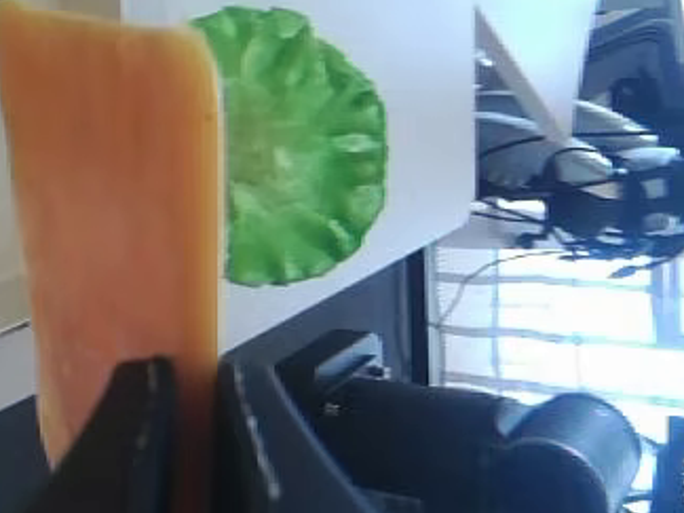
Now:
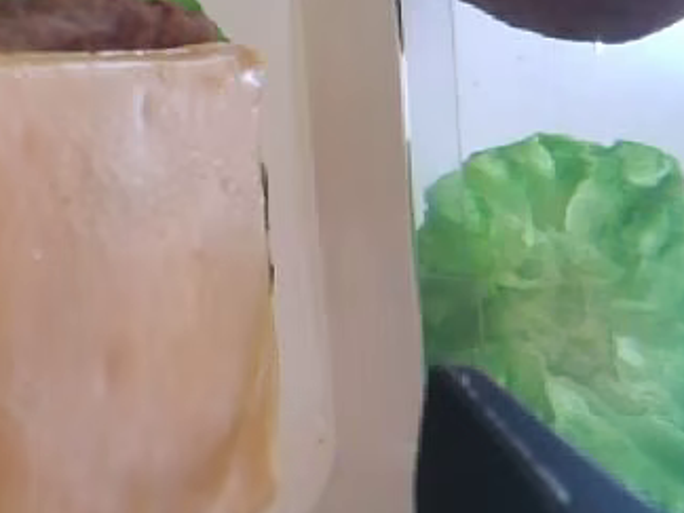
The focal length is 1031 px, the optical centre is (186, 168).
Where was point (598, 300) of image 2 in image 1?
[263, 123]
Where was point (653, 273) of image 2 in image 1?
[295, 99]
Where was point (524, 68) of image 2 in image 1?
out of view
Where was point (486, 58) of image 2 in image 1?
out of view
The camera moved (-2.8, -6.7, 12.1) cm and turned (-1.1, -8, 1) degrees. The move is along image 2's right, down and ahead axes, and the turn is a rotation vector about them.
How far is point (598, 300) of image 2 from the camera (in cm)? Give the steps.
In image 1: (263, 123)
Lens distortion: small
With the camera's turn undone = (263, 123) rotated by (1.1, 8, -1) degrees = (409, 99)
Disparity in y = 99 − 300 = -201 px
Pixels from centre = 99 − 168 = -69 px
Depth = (focal length × move down − pixels from centre × move ahead) / disparity = (1031 × (-6.7) − (-69) × 12.1) / (-201) = (-6907.7 − (-834.9)) / (-201) = -6072.8 / (-201) = 30.2 cm
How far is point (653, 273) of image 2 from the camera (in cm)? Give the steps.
In image 1: (295, 99)
Lens distortion: small
With the camera's turn undone = (295, 99) rotated by (1.1, 8, -1) degrees = (443, 74)
Disparity in x = 443 − 653 = -210 px
Pixels from centre = 443 − 186 = 257 px
Depth = (focal length × move right − pixels from centre × move ahead) / disparity = (1031 × (-2.8) − 257 × 12.1) / (-210) = (-2886.8 − 3109.7) / (-210) = -5996.5 / (-210) = 28.6 cm
